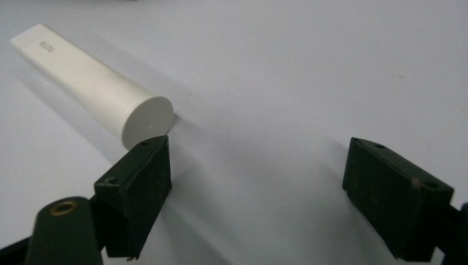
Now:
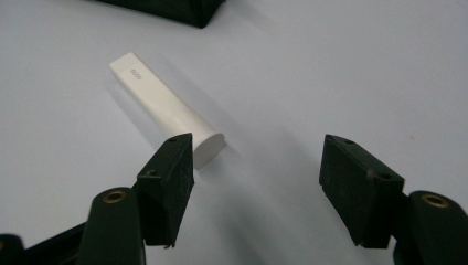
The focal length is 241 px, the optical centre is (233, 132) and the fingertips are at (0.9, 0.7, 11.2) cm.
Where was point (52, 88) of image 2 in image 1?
out of view
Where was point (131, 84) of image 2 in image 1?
[41, 59]
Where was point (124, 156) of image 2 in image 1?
[43, 154]
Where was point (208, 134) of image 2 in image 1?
[142, 99]
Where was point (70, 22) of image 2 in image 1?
out of view
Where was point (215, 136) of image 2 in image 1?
[154, 101]
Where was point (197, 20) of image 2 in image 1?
out of view
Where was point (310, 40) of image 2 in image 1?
out of view
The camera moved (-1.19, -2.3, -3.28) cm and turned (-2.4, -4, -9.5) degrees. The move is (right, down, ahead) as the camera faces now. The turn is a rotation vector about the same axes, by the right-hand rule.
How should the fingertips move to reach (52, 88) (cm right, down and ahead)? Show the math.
Same point in image 1: out of view, so can't triangulate
Depth by eye ~ 17.0 cm
Right of the camera = (x - centre x) * depth / focal length = (52 - 233) * 17.0 / 241 = -12.8 cm
Down from the camera = (y - centre y) * depth / focal length = (88 - 132) * 17.0 / 241 = -3.1 cm
Offset = (right, down, depth) - fingertips = (-12.8, -3.1, 17.0) - (0.9, 0.7, 11.2) = (-13.7, -3.8, 5.8) cm
Between the fingers? no
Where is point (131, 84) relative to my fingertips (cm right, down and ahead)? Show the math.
Same point in image 1: (41, 59)
Lens distortion: small
Corrected for the turn = (41, 59) rotated by (2.4, 4, 9.5) degrees = (79, 23)
Disparity in y = 23 - 84 = -61 px
Pixels from centre = 23 - 132 = -109 px
Depth = (focal length * move down - pixels from centre * move ahead) / disparity = (241 * (-2.3) - (-109) * (-3.28)) / (-61) = (-554.3 - 357.52) / (-61) = -911.82 / (-61) = 14.9 cm
Right of the camera = (x - centre x) * depth / focal length = (131 - 233) * 14.9 / 241 = -6.3 cm
Down from the camera = (y - centre y) * depth / focal length = (84 - 132) * 14.9 / 241 = -3.0 cm
Offset = (right, down, depth) - fingertips = (-6.3, -3.0, 14.9) - (0.9, 0.7, 11.2) = (-7.2, -3.7, 3.7) cm
Between the fingers? no
